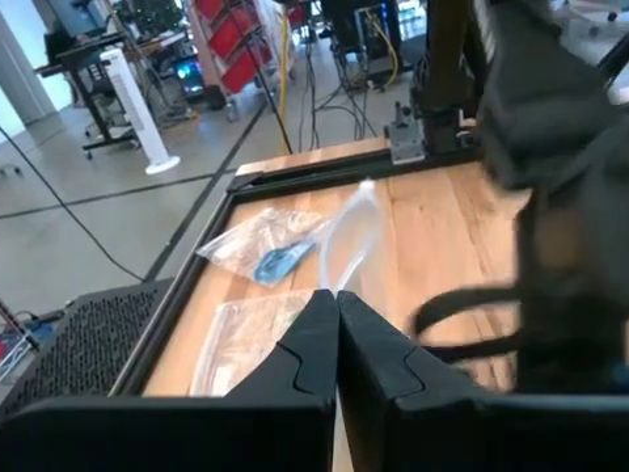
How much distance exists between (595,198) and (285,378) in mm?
179

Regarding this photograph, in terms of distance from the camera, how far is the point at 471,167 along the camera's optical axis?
0.663 meters

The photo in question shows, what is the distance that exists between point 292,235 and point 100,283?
1.892 metres

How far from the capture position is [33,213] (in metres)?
3.338

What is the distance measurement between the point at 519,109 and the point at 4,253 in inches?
134.10

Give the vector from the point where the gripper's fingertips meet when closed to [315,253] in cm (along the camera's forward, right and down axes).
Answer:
(46.3, -0.6, 0.4)

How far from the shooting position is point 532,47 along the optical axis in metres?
0.265

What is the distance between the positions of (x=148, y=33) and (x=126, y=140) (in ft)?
3.990

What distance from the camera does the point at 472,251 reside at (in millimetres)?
497

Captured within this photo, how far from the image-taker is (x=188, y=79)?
4527mm

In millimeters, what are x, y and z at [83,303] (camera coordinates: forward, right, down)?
(900, -504, 147)

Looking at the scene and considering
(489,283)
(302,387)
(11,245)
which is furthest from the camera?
(11,245)

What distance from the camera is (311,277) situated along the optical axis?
1.741 ft

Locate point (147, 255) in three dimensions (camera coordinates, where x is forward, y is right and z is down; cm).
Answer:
(228.6, -91.6, 10.4)

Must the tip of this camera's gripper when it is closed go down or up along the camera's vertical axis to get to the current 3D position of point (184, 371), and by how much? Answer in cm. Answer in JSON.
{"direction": "down", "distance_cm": 12.5}

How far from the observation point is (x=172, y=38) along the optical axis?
4376 mm

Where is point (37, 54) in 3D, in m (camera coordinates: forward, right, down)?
(4.608, -3.107, -2.035)

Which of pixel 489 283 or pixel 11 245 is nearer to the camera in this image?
pixel 489 283

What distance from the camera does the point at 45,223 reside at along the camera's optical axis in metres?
3.097

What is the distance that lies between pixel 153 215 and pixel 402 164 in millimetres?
2342

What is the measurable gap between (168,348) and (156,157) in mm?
3202

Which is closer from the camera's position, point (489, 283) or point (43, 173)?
point (489, 283)

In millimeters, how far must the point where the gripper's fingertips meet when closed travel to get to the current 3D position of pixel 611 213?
136

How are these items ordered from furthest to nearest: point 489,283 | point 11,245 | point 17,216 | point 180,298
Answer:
point 17,216, point 11,245, point 180,298, point 489,283

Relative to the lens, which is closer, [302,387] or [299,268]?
[302,387]

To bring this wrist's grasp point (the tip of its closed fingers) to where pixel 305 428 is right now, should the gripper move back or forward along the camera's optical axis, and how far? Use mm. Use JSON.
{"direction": "back", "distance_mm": 75}

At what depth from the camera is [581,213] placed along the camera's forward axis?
0.638 ft
